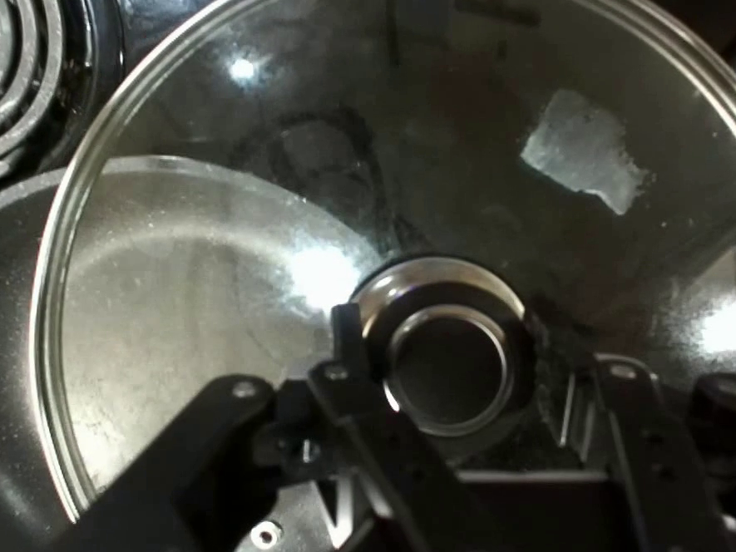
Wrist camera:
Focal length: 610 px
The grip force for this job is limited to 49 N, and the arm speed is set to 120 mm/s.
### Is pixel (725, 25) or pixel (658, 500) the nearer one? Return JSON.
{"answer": "pixel (658, 500)"}

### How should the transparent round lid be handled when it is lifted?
Grasp it firmly by its central knob and lift it gently, as the glass may break if dropped.

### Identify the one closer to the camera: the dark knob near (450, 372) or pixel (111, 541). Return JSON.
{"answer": "pixel (111, 541)"}

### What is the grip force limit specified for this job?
49 N

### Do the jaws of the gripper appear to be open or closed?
They appear open.

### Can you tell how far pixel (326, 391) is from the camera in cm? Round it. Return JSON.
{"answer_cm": 12}

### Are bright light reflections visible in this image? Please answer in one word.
Yes

